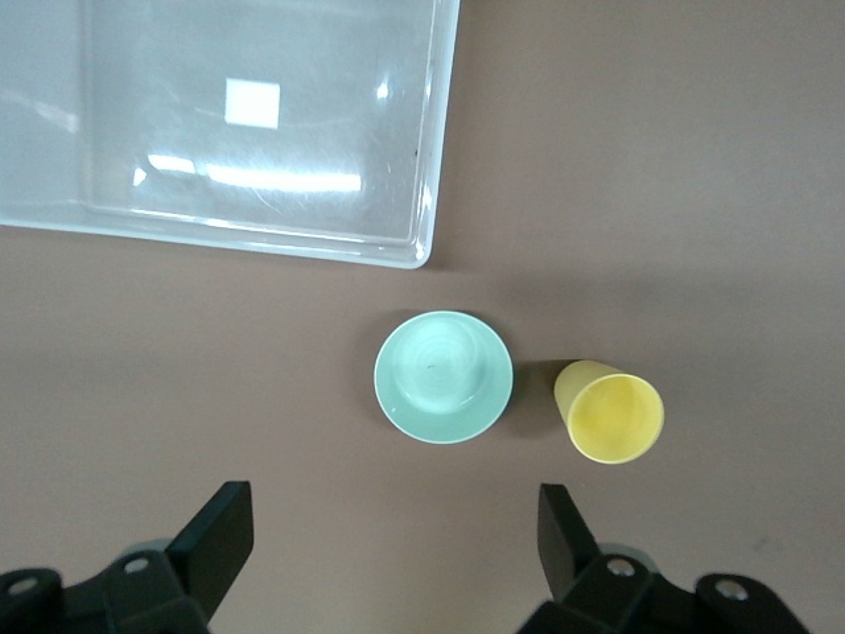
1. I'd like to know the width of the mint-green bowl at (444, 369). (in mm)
About 124 millimetres
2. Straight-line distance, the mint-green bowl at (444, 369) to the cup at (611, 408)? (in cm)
About 16 centimetres
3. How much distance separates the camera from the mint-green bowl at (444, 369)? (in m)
About 0.48 metres
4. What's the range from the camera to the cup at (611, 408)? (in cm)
About 46 centimetres
